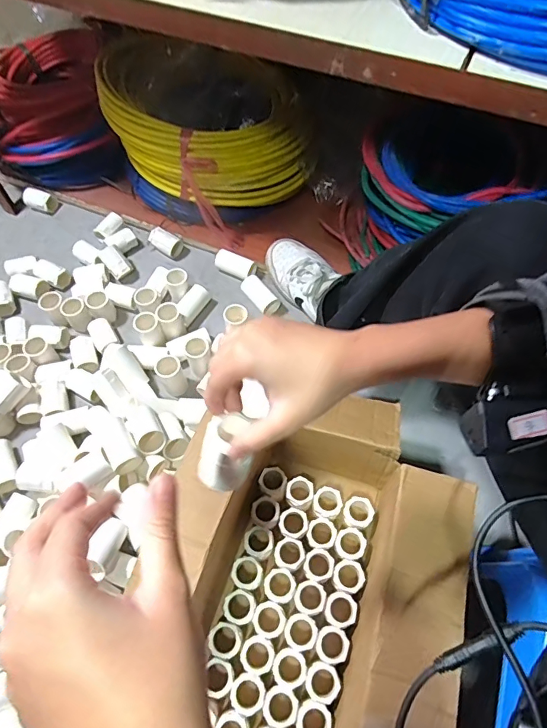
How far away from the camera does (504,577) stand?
0.477 meters

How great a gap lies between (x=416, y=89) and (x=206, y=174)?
0.395 metres

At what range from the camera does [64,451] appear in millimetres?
610

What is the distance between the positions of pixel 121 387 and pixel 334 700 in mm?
467

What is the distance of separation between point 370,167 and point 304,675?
0.625 m

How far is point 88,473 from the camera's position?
0.554 m

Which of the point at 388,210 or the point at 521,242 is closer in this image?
the point at 521,242

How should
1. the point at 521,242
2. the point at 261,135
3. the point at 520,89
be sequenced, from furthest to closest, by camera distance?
the point at 261,135 → the point at 520,89 → the point at 521,242

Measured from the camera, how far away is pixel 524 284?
0.288m

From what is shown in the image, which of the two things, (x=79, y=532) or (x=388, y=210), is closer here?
(x=79, y=532)

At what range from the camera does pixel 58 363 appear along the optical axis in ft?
2.277

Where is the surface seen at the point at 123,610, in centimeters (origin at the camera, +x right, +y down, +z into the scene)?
(-5.5, 9.0, 16.5)

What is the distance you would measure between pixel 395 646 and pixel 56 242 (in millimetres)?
825

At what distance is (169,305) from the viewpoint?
706 millimetres

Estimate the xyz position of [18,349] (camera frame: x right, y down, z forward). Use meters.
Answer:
(-0.387, -0.022, 0.690)

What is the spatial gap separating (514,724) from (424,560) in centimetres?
20.4

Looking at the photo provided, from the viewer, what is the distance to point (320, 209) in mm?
790

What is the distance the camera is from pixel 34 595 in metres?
0.161

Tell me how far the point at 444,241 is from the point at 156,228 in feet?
1.826

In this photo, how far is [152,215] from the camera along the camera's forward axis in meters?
0.836

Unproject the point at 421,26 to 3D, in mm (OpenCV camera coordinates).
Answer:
(136, -311, 422)

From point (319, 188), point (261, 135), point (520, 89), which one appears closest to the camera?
point (520, 89)

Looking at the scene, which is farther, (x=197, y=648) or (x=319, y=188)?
(x=319, y=188)
